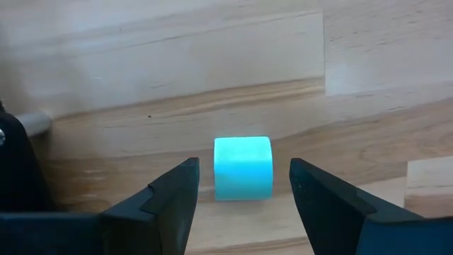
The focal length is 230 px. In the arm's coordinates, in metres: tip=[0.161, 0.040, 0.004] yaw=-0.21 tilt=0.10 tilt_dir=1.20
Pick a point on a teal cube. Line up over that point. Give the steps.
Teal cube: pixel (242, 168)
Spot straight below the gripper: (249, 169)
Offset right in the image ≈ -0.003 m
Offset up in the image ≈ 0.000 m
Image right, in the arm's axes = (cos(yaw), sin(yaw)) = (cos(-0.21), sin(-0.21)) = (0.978, -0.208)
Image up, in the arm's axes = (-sin(yaw), cos(yaw)) = (0.208, 0.978)
Move = offset right × image right + offset up × image up = -0.003 × (0.978, -0.208) + 0.000 × (0.208, 0.978) = (-0.003, 0.001) m
Goal = tip + move = (0.161, 0.040) + (-0.003, 0.001) = (0.158, 0.041) m
Distance to move = √((-0.003)² + 0.001²) = 0.003 m
Lined up already (within 0.02 m)? 0.003 < 0.02, so yes
